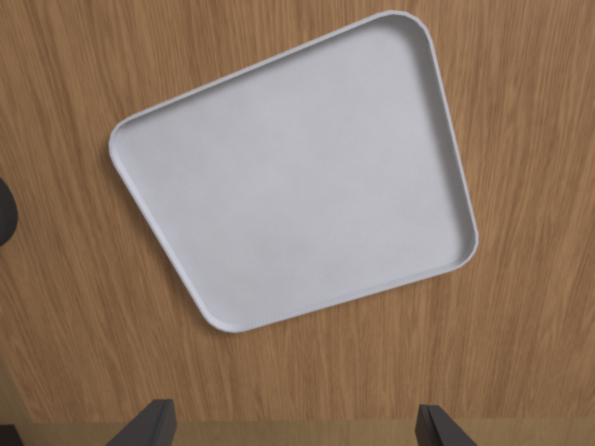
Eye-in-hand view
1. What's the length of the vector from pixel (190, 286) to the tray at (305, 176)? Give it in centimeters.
13.8cm
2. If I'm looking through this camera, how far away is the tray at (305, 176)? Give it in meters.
0.332m
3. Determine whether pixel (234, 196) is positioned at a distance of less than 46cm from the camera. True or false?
true
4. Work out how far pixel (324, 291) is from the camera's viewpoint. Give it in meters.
0.378m
